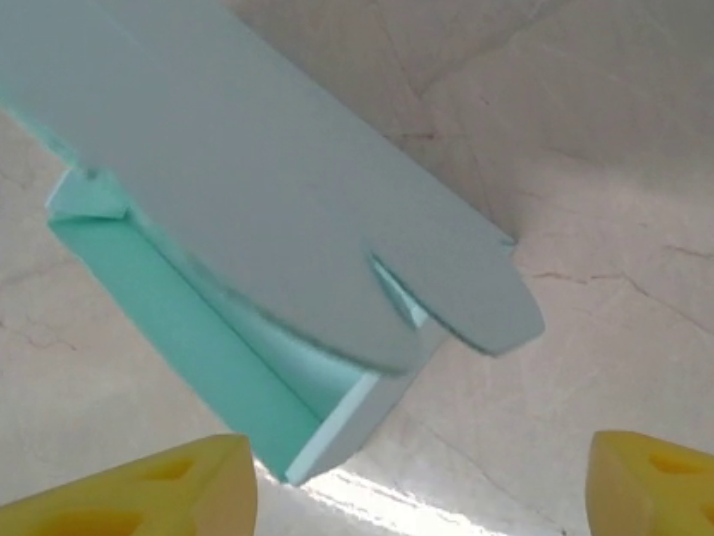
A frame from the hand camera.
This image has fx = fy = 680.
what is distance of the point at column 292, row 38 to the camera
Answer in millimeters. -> 268 mm
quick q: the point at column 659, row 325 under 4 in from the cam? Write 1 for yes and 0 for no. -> 0
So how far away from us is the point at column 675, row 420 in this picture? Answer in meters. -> 0.207 m
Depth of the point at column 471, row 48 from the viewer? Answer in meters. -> 0.234 m
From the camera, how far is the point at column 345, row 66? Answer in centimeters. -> 25.7 cm
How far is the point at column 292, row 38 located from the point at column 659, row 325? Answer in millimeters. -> 175 mm
